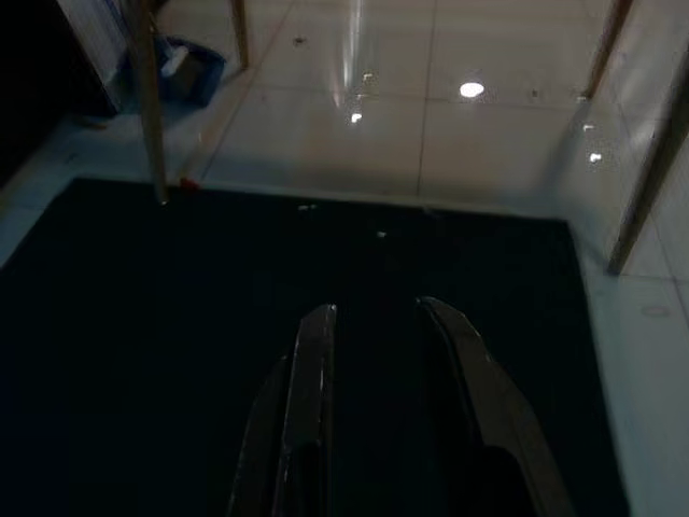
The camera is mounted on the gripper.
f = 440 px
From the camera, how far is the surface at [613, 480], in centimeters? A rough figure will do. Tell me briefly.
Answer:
Measured from the camera, the surface at [613, 480] is 73 cm away.
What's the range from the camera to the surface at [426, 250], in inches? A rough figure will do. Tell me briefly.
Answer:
Relative to the camera, the surface at [426, 250] sits at a depth of 39 in.
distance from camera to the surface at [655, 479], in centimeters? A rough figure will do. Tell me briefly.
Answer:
The estimated depth of the surface at [655, 479] from the camera is 73 cm.
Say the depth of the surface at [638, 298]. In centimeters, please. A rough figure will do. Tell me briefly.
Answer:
Along the camera's viewing axis, the surface at [638, 298] is 92 cm out.
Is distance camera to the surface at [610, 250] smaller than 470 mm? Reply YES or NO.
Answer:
NO
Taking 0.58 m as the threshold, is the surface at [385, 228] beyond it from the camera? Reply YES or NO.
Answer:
YES
